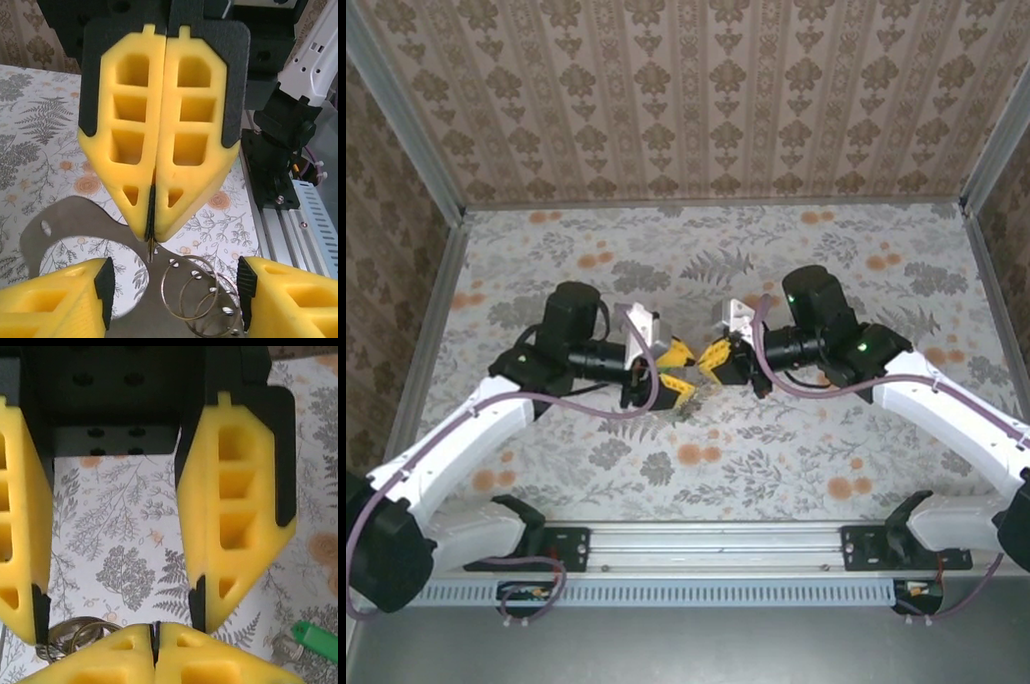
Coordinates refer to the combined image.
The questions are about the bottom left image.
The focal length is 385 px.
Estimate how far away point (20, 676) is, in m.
0.331
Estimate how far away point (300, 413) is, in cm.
52.5
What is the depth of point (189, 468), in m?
0.126
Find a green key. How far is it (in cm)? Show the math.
Location: (321, 643)
Edge pixels: (316, 654), (328, 630)
Apparent size = sqrt((328 - 316)^2 + (654 - 630)^2) = 27 px
Physical size ≈ 2.2 cm
Distance from the camera = focal length * physical size / apparent size = 385 * 2.2 / 27 = 31.4 cm
